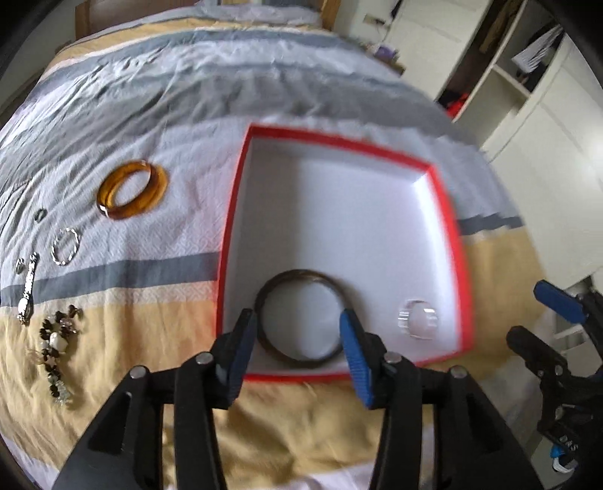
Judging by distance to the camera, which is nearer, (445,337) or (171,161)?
(445,337)

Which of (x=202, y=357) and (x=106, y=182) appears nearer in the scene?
(x=202, y=357)

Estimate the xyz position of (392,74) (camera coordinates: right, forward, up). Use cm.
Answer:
(29.0, 51.3, 55.4)

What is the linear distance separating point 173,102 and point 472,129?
165.4 centimetres

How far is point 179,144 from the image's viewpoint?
21.7 centimetres

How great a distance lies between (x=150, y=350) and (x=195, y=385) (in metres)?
0.102

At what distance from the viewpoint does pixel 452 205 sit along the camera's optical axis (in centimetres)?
25.4

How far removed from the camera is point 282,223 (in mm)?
197

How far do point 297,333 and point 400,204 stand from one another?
173mm

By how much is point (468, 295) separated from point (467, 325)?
27 mm

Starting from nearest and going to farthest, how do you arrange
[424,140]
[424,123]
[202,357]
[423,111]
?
[202,357] → [424,140] → [424,123] → [423,111]

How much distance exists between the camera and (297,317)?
16.5cm

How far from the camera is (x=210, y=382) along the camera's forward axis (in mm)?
67

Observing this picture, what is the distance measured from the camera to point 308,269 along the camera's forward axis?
18.0cm

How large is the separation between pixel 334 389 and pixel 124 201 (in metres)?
0.245

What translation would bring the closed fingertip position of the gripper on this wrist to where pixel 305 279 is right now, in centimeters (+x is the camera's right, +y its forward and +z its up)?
(0.6, 4.9, 1.5)

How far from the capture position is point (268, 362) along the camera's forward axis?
0.146 m

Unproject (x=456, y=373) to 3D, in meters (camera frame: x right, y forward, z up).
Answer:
(0.058, 0.061, -0.044)

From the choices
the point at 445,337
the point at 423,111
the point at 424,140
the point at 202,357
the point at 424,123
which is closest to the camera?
the point at 202,357

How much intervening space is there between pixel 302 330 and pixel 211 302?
6.9 cm

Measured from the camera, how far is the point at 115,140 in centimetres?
20.3

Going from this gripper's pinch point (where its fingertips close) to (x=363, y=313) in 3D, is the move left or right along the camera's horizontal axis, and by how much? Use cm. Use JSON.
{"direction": "right", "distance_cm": 5.3}

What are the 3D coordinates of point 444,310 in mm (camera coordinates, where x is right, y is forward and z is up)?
(144, 190, -55)

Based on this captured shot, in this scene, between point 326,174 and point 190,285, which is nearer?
point 190,285

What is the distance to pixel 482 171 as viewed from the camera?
32.9 centimetres

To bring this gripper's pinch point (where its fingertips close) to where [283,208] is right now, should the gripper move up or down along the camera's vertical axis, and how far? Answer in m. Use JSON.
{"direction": "up", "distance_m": 0.075}

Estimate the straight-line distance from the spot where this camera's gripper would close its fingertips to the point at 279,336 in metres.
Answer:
0.037
